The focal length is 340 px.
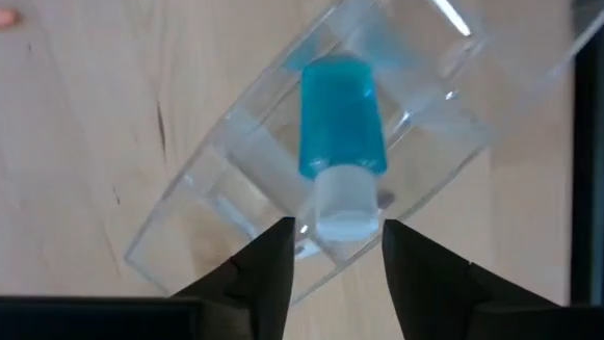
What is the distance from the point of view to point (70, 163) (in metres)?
0.20

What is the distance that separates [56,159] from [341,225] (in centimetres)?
18.5

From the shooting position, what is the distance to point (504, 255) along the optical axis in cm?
20.3

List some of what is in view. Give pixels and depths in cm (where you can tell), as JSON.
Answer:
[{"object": "white cap", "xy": [346, 204], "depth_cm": 10.2}, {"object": "clear plastic pouch", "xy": [256, 168]}]

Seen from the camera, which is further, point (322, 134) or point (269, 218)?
point (269, 218)

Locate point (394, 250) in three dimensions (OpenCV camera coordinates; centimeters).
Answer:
(2.6, 2.2, 9.2)

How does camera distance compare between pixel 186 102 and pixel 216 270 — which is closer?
pixel 216 270

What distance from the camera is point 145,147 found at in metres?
0.20

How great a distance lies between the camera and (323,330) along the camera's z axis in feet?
0.71

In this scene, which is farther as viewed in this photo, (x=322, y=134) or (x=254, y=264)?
(x=322, y=134)

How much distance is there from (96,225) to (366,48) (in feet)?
0.62

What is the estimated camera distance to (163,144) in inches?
7.65

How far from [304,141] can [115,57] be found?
13.1cm

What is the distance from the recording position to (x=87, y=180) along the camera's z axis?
200 mm

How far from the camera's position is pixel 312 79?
13.4 centimetres

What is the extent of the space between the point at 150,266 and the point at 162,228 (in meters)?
0.03

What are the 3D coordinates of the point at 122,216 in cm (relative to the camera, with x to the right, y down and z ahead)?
(-10.9, 2.8, 20.4)

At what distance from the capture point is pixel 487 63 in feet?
0.59
